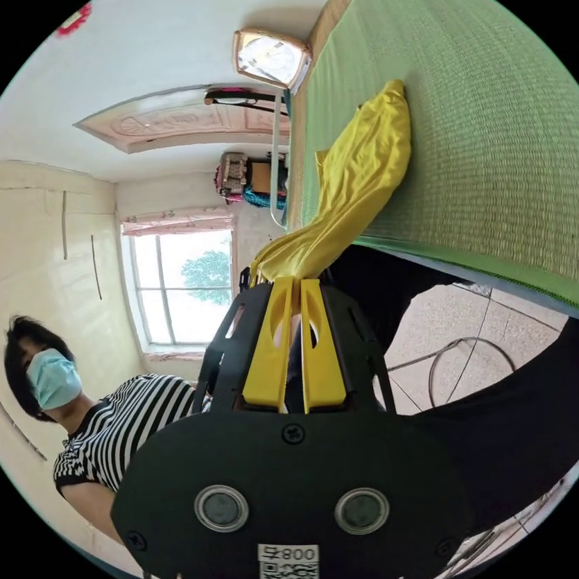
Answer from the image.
Question: Less than 2 m from the camera: is that where pixel [225, 114] is? (yes/no)
Answer: Yes.

Question: Is pixel [140, 222] or is pixel [154, 141] the farther one from the camera?
Answer: Pixel [140, 222].

Question: What is the depth value of pixel [120, 254]? In m, please. A rough figure will do.
Answer: ~2.6 m.

Question: is pixel [157, 238] closer than 1 m to the camera
(yes/no)
Answer: No.

Question: From where this photo was taken, how far away is pixel [232, 218]? In m, please. A rough figure will do.
Answer: ~2.7 m.

